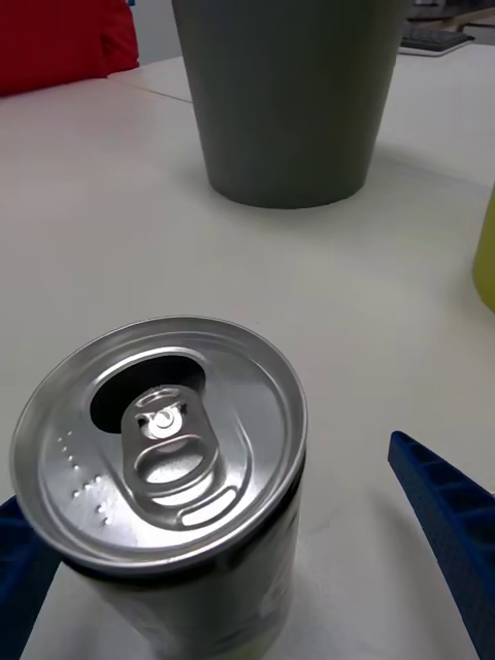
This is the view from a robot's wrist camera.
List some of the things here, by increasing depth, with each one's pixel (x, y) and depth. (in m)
- silver beverage can: [162, 460], 0.067 m
- dark gray pot: [289, 96], 0.285 m
- red fabric bag: [43, 42], 0.684 m
- black keyboard: [414, 37], 0.761 m

